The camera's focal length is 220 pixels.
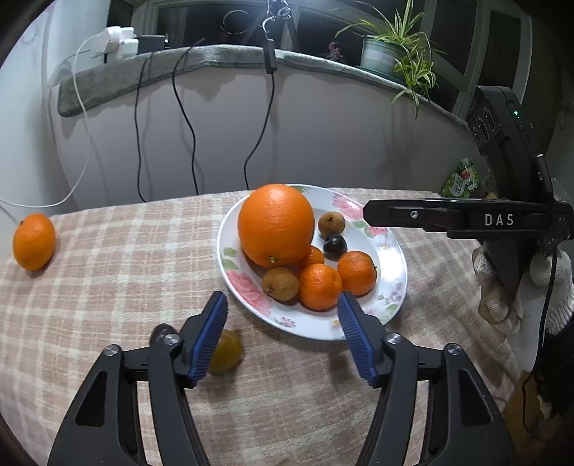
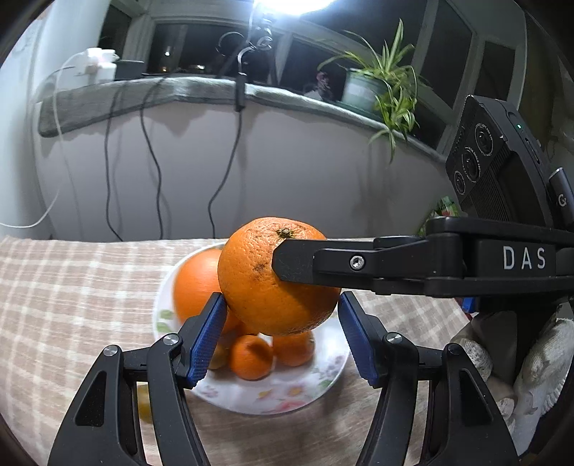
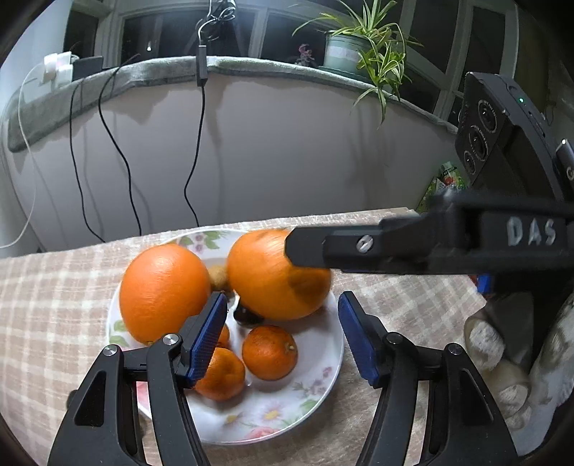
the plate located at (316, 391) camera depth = 12 centimetres
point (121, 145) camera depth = 27 centimetres
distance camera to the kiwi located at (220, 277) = 16 centimetres
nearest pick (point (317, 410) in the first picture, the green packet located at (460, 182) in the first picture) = Point (317, 410) in the first picture
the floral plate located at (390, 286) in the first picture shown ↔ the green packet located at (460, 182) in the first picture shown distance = 75 centimetres
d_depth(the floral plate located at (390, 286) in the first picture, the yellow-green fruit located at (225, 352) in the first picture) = 5 centimetres
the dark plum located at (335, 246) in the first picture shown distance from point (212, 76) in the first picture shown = 34 centimetres
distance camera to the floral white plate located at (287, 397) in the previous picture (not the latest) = 13 centimetres
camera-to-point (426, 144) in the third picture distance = 51 centimetres
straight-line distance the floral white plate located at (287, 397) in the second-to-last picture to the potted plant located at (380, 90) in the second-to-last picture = 58 centimetres
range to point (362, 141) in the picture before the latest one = 44 centimetres
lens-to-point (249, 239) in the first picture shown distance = 16 centimetres
